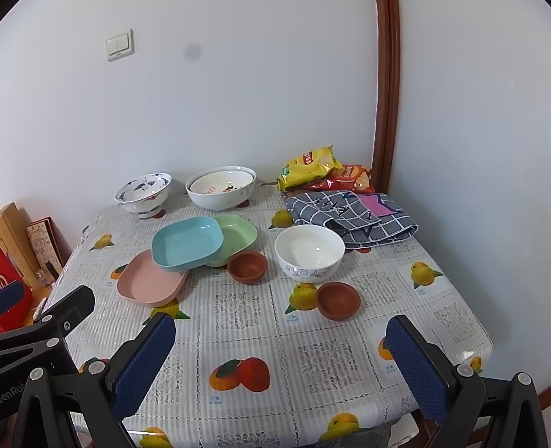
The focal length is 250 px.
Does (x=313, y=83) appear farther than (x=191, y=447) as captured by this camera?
Yes

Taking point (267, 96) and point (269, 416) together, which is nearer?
point (269, 416)

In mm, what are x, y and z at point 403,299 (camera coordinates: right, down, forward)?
(227, 131, 387)

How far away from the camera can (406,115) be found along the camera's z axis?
2.140 feet

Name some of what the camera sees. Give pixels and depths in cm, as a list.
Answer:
- desk (259, 340): 34.2 cm
- white bowl (309, 252): 48.0 cm

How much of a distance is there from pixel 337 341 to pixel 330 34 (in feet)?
2.63

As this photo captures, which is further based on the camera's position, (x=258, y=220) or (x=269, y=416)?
(x=258, y=220)

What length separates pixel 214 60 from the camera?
1.947 feet

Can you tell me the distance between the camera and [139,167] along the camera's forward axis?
28.12 inches

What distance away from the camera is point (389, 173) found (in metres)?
0.81

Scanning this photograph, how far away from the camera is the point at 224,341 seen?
34.1 cm

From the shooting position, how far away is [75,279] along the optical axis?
449 millimetres

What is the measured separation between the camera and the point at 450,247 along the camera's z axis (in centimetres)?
54.1

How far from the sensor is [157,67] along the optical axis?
56.7 centimetres

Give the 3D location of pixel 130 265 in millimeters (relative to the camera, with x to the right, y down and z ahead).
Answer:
(-303, 81, 452)

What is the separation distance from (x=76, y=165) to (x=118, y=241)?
0.39 m

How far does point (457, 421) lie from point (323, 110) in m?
0.81

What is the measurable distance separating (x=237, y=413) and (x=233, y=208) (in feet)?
1.69
